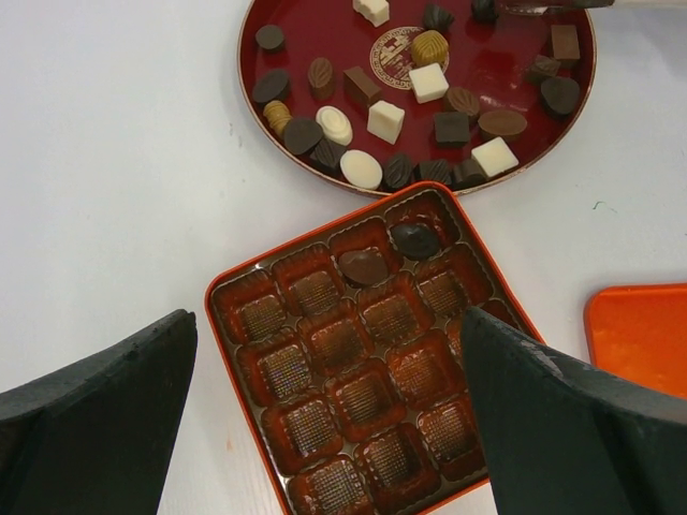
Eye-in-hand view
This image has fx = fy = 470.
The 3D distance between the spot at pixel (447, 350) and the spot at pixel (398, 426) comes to 0.063 m.
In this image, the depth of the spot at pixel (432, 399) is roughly 0.320 m.
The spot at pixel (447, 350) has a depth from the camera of 0.330 m.
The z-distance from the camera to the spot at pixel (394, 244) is 0.332 m.
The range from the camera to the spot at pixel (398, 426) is 0.316 m.
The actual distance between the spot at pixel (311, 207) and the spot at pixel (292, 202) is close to 0.017 m.
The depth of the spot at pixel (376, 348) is 0.333 m.
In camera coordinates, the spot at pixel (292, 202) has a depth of 0.382 m.
